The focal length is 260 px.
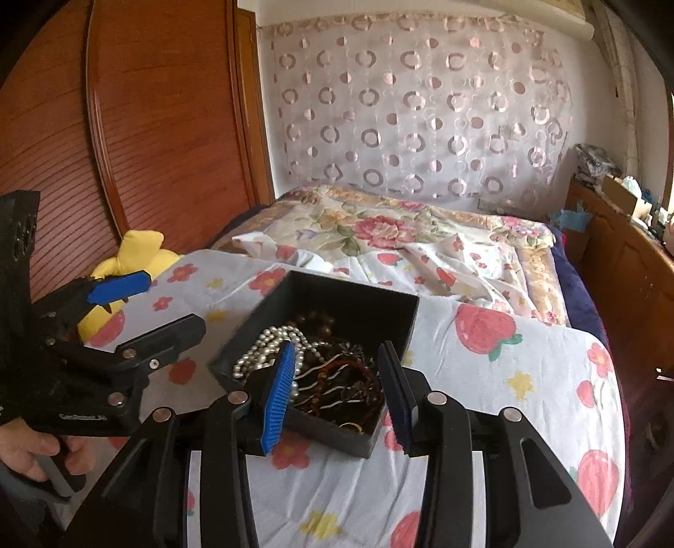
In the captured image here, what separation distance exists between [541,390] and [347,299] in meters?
0.215

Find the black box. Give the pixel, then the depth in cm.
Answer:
(249, 325), 20.6 cm

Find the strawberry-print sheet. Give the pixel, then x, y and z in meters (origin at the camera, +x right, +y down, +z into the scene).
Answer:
(506,380), at (0.159, 0.090, 0.194)

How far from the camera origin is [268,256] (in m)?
0.736

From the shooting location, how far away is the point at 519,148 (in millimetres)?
1291

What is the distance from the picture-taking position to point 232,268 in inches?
14.56

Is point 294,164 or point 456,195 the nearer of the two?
point 456,195

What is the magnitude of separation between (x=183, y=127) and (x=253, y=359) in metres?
0.990

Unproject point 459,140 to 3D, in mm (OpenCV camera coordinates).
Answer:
(863, -1014, 1469)

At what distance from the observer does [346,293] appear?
0.768 ft

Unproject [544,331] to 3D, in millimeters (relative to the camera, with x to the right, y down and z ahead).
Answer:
(243, 55, 227)

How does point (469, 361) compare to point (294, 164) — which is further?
point (294, 164)

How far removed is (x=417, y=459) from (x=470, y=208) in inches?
78.68

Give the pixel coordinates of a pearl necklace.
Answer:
[270, 346]

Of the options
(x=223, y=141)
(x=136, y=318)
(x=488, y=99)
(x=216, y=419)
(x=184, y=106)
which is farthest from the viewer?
(x=488, y=99)

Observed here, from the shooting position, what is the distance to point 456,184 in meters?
1.680

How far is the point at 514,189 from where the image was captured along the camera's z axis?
1.480 metres

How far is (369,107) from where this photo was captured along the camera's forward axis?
155.1cm

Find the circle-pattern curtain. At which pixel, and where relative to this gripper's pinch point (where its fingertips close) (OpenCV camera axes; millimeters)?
(421, 106), offset (591, -1275, 1288)

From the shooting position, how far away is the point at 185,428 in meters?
0.064

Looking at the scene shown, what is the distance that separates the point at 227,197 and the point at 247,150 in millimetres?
269
